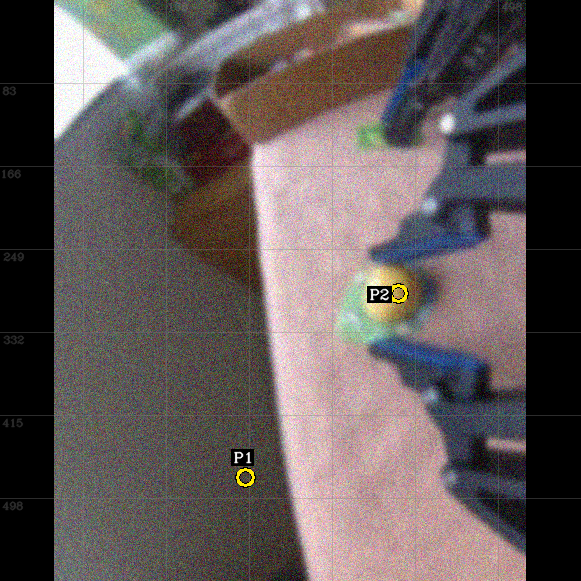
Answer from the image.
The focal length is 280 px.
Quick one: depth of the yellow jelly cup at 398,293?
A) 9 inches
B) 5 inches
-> B
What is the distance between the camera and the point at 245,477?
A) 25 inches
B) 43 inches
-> A
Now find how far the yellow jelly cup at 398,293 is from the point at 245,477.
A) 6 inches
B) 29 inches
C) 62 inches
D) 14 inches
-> B
